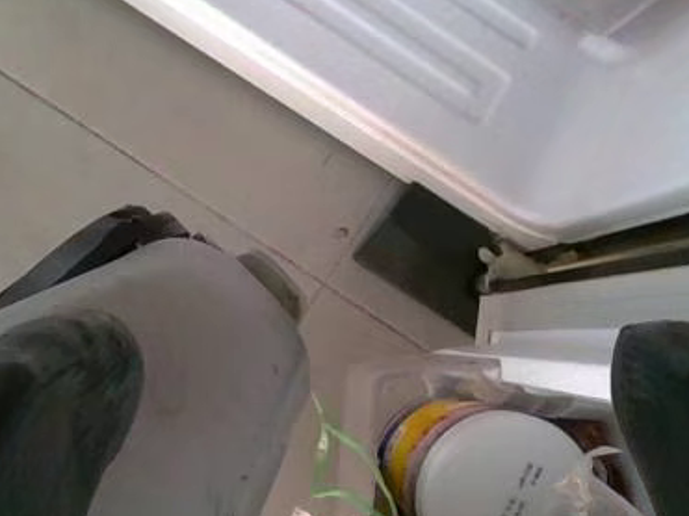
**i need the depth for pixel (426, 54)**
Roughly 42.6 centimeters.

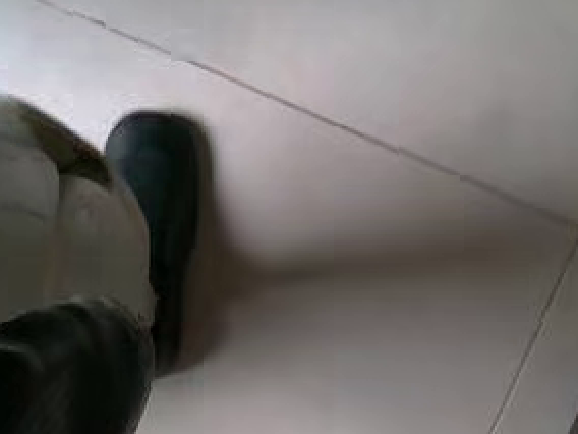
**i need the depth for pixel (176, 33)**
Roughly 60.9 centimeters.

